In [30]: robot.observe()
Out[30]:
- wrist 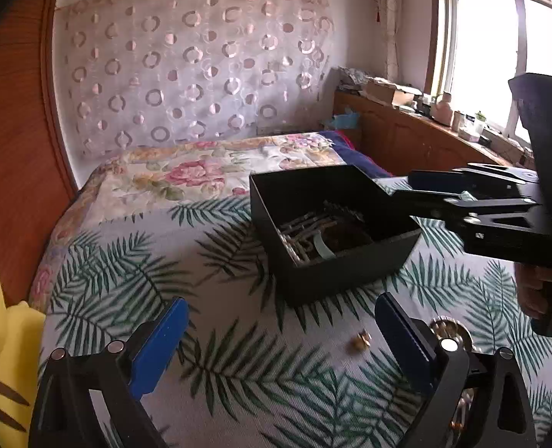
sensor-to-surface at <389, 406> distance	116 mm
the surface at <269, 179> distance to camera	244 mm
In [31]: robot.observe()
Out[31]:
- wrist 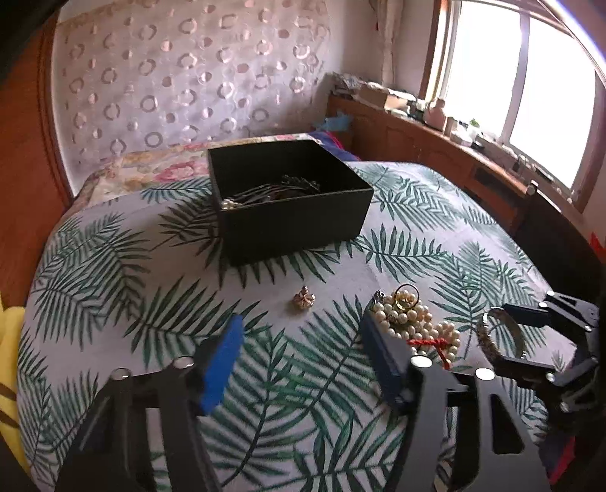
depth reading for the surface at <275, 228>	172 mm
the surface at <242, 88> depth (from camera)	1499 mm
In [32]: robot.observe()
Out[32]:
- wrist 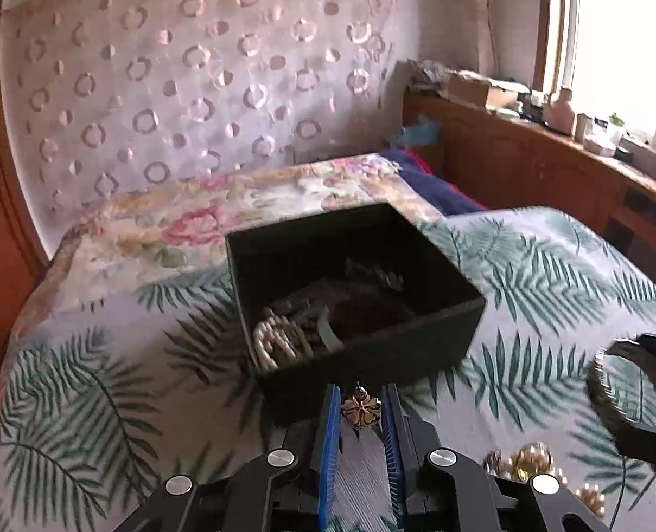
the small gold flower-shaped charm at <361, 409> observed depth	115 mm
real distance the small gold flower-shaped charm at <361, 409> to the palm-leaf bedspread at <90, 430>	189 mm
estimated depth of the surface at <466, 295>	180 mm
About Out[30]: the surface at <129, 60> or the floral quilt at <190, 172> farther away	the surface at <129, 60>
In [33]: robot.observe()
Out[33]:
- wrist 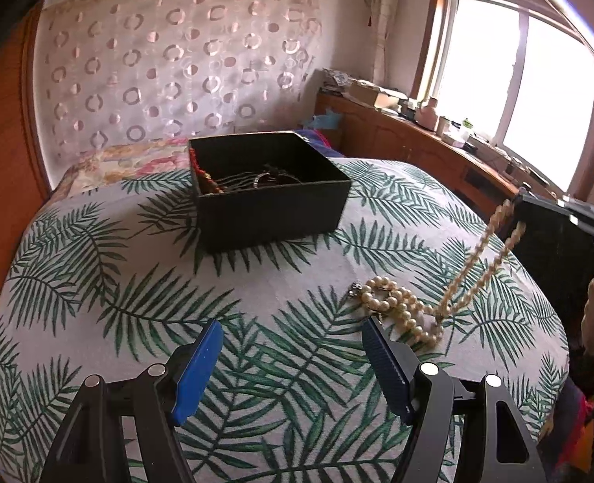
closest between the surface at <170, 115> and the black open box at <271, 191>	the black open box at <271, 191>
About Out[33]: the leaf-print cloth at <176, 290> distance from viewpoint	158 mm
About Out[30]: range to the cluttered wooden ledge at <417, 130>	1256 mm
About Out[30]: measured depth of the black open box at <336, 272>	167 mm
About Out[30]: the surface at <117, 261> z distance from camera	213 mm
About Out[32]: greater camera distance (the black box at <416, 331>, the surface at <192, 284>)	the surface at <192, 284>
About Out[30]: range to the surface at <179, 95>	1564 mm
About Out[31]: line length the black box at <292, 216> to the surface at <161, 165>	1109 mm
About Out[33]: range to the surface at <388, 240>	240 mm
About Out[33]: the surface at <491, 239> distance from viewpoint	295 mm
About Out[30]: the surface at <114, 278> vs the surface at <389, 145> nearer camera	the surface at <114, 278>
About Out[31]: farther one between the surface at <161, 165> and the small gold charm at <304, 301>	the surface at <161, 165>
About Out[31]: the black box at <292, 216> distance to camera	170 mm
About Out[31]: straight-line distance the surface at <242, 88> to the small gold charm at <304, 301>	2016 mm
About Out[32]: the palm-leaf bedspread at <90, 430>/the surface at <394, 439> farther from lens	the palm-leaf bedspread at <90, 430>
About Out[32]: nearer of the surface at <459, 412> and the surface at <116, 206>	the surface at <459, 412>
